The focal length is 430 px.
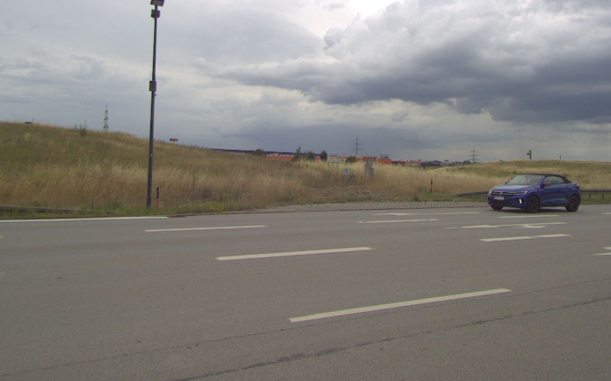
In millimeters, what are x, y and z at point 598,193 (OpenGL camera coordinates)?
(17732, -107, -27267)

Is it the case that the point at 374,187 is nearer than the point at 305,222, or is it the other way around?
the point at 305,222

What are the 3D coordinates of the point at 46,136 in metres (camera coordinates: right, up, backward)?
(-19.66, 3.88, -31.70)

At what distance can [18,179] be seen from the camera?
1684 centimetres

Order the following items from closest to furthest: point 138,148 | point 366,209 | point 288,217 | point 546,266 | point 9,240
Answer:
1. point 546,266
2. point 9,240
3. point 288,217
4. point 366,209
5. point 138,148

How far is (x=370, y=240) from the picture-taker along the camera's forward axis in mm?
8892

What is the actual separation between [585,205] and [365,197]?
964cm

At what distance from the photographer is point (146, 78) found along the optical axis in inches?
575

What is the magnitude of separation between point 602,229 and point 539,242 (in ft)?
12.3

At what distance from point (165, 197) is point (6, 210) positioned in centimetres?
611

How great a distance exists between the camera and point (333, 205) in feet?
55.8

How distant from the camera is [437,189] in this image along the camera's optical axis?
83.6ft

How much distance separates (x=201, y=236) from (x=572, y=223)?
10.5 m

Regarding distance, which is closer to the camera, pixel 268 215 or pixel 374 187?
pixel 268 215

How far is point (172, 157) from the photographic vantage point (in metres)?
29.0

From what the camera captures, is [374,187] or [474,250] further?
[374,187]

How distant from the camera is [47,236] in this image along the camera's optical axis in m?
8.61

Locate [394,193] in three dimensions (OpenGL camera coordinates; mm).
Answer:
(4578, -136, -22757)

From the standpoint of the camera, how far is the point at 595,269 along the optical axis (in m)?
6.95

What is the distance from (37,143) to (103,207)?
17478mm

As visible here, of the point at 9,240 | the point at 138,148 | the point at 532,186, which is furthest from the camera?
the point at 138,148

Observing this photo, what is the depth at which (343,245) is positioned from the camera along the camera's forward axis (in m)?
8.27

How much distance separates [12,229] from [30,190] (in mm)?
6930
